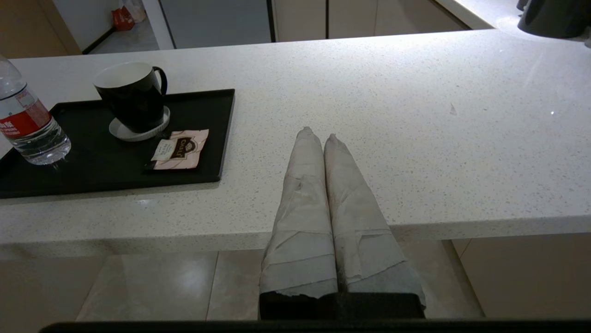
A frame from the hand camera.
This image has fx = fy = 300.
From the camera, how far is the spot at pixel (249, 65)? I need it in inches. 24.0 inches
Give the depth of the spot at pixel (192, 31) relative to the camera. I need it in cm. 187.3 centimeters
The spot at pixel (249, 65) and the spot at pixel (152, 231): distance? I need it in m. 0.394 meters
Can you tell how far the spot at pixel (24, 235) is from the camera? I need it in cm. 35.2 centimeters
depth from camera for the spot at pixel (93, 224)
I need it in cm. 35.8 centimeters
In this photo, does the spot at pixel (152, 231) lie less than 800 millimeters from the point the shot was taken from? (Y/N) Y
